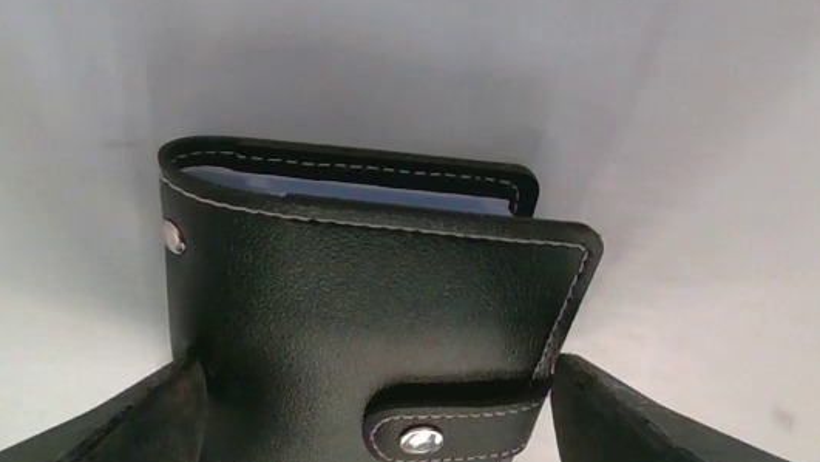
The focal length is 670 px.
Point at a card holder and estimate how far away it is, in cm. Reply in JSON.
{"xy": [369, 317], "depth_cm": 13.0}
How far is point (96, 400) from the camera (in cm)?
16.5
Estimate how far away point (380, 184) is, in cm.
12.7
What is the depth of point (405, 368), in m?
0.138
